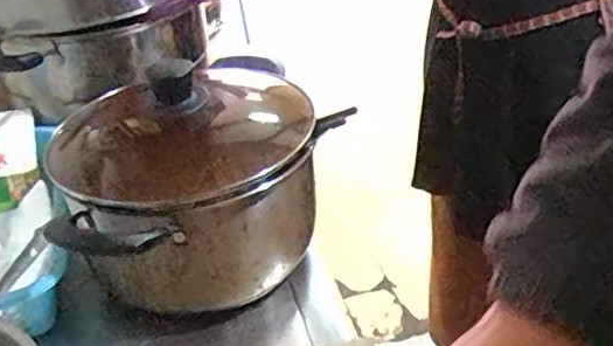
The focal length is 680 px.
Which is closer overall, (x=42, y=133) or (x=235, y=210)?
(x=235, y=210)

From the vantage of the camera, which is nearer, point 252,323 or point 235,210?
point 235,210

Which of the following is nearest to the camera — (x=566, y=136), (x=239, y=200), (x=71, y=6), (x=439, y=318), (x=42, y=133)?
(x=566, y=136)

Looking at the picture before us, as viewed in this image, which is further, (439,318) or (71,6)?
(439,318)

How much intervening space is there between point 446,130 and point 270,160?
0.57 m

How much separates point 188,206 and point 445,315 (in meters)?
1.10

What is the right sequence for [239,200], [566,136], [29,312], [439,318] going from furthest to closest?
[439,318] → [29,312] → [239,200] → [566,136]

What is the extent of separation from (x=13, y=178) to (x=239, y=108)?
0.27 meters

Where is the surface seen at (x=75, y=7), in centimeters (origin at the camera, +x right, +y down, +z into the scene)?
(-24.9, -17.8, 72.7)

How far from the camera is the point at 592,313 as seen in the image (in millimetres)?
355

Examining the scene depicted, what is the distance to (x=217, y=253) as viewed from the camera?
0.58 meters

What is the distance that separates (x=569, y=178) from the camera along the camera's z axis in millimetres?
385

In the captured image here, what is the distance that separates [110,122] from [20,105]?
0.641 feet

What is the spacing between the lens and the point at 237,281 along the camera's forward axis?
1.986 ft

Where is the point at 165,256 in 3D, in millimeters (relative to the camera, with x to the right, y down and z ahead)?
(-121, 71, 579)

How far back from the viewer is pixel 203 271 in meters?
0.59

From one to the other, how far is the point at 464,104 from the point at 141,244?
676mm

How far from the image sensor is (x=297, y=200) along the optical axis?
2.043 feet

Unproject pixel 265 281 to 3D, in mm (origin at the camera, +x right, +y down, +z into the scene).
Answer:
(-39, 103, 642)

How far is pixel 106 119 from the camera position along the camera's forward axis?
0.68m

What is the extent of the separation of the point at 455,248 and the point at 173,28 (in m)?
0.87

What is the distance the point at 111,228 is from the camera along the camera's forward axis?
579mm

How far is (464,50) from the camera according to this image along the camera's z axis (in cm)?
103.5
